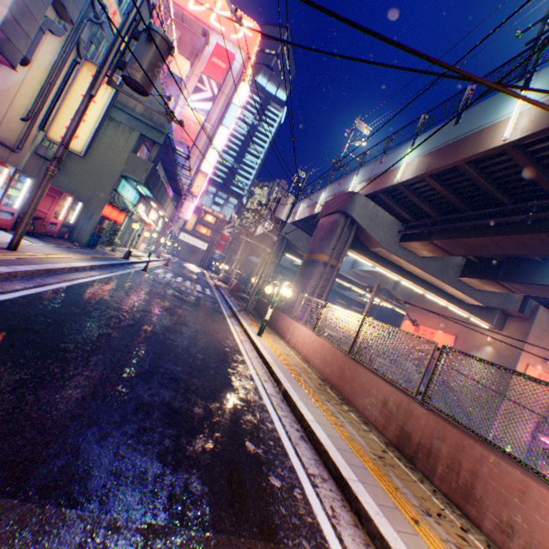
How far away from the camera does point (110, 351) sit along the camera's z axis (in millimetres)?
4703

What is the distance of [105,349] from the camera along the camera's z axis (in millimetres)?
4695

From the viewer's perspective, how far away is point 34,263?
7.04 meters

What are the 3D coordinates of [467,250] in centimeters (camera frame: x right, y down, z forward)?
(994, -126, 1410)

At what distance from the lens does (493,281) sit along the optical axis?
55.0 ft

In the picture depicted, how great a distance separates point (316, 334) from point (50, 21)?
13.1m

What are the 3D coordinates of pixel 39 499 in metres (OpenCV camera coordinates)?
(-1.72, 1.65, 2.01)

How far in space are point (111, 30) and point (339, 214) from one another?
13698 mm

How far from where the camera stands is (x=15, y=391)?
291 cm

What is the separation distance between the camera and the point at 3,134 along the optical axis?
877 cm

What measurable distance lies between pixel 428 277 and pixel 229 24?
130 ft

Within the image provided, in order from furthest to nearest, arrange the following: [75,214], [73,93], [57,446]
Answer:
[75,214] → [73,93] → [57,446]

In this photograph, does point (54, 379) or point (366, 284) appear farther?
point (366, 284)

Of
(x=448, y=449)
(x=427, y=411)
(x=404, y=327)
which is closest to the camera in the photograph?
(x=448, y=449)

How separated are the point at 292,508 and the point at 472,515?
9.41ft

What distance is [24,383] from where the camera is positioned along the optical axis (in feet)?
10.1

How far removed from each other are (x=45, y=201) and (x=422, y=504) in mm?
15304

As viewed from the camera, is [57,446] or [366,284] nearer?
[57,446]

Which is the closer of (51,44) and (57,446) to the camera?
(57,446)

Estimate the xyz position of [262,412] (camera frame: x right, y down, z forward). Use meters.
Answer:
(-0.21, 2.50, 4.98)

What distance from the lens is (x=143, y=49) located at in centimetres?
756

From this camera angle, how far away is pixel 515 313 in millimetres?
21203

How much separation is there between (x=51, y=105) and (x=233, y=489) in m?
13.6
